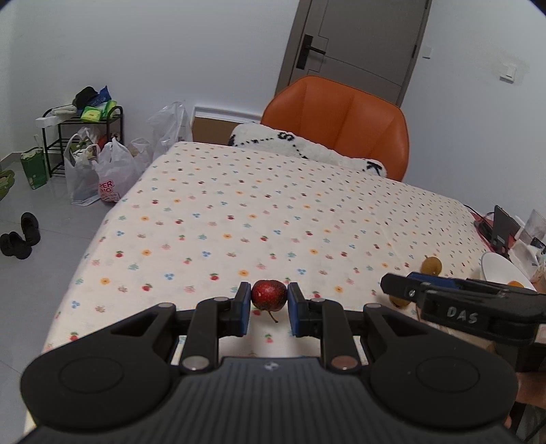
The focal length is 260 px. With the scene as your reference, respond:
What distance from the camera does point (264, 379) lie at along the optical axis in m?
0.054

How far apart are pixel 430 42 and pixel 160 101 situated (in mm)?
1872

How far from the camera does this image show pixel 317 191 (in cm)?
37.8

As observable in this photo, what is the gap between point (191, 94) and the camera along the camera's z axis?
1411 mm

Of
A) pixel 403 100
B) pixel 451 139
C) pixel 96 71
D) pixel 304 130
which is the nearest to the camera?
pixel 304 130

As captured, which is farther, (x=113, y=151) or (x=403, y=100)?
(x=403, y=100)

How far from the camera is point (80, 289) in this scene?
0.158 meters

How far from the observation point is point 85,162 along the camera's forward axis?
1113 millimetres

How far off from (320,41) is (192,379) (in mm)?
1724

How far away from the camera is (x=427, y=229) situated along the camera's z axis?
370 millimetres

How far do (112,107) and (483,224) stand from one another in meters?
1.885

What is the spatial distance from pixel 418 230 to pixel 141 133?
1753mm

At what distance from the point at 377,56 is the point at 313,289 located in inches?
68.83

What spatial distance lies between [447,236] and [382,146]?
42.6 centimetres

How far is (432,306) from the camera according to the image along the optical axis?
0.139 m

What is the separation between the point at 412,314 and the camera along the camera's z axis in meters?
0.219

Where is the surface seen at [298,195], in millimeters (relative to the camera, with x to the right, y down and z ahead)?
(38, -46, 351)

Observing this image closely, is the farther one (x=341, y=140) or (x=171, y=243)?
(x=341, y=140)

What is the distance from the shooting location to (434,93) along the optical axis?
116.4cm

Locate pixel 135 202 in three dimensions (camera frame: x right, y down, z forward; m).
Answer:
(-0.153, -0.029, 0.258)

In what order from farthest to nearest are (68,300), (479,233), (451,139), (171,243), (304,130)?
(451,139)
(304,130)
(479,233)
(171,243)
(68,300)

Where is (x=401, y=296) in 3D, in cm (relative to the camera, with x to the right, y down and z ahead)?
(10.4, 5.4, 17.9)

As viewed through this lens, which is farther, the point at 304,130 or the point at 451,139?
the point at 451,139
